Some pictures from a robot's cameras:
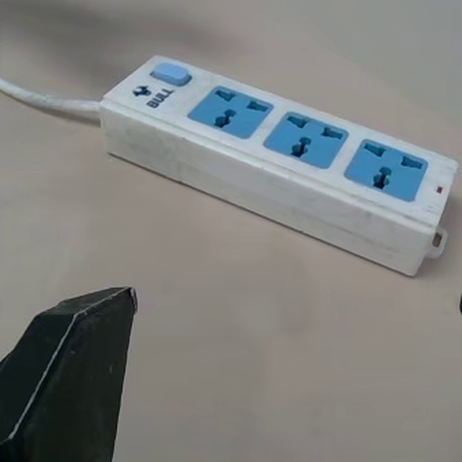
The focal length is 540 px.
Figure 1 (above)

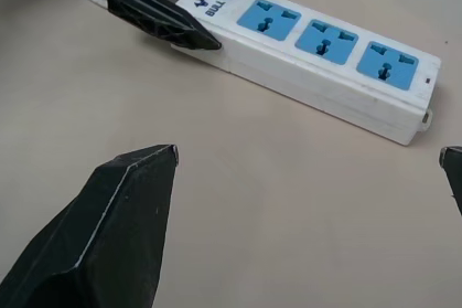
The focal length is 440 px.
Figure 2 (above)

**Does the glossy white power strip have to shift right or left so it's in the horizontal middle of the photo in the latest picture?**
left

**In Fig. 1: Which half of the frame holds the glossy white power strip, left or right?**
left

